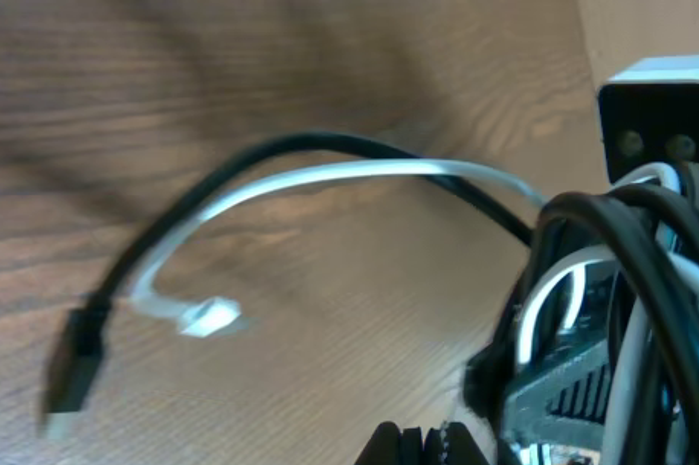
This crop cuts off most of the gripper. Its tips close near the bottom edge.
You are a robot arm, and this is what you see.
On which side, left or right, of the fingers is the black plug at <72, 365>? I'd say left.
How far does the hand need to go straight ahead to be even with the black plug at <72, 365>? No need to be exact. 0.10 m or so.
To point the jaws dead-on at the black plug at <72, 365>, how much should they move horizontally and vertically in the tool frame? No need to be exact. It's 0.15 m to the left and 0.06 m down.
